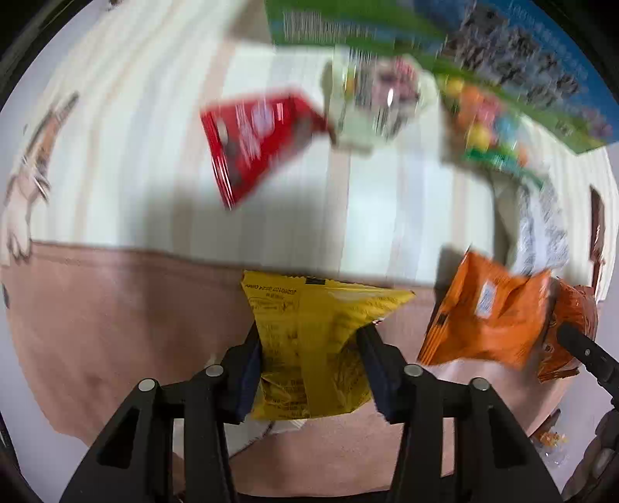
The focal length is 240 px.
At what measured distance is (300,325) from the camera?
0.303 feet

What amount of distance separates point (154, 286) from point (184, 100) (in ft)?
0.381

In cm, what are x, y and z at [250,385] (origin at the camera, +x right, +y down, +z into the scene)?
(-2.2, 4.5, 7.6)

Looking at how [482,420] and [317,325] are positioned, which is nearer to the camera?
[482,420]

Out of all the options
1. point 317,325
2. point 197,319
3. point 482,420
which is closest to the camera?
point 482,420

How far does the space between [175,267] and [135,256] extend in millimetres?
30

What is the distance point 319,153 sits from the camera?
11.8 centimetres

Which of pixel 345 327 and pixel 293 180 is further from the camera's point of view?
pixel 293 180

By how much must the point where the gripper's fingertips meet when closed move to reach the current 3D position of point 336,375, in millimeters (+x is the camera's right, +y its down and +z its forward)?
(11, 15, -35)

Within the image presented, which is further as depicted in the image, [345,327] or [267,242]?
[267,242]

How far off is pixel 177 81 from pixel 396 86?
13.6 centimetres

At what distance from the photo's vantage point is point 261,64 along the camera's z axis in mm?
108

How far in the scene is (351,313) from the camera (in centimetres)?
9.6

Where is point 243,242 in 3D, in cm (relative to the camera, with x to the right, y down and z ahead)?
(-3.5, -1.0, 11.9)

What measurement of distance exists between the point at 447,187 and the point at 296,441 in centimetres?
19.3

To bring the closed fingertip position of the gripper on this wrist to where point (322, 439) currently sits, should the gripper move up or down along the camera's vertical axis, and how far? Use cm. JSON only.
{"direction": "down", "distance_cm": 8.7}

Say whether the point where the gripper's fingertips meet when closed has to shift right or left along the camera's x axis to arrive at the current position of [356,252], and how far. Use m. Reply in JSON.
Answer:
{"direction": "right", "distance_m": 0.024}

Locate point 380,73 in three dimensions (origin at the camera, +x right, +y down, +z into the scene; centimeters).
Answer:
(3.6, -10.0, 9.2)

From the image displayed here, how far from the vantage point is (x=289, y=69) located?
10.9cm

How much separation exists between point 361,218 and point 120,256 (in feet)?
0.479

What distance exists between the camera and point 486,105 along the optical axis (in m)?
0.095

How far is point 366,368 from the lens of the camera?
86 millimetres

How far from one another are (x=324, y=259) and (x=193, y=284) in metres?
0.072

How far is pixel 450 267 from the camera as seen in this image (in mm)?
131

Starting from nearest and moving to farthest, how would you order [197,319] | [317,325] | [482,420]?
[482,420] → [317,325] → [197,319]

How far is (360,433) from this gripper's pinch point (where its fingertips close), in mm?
93

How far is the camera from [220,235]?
4.63 inches
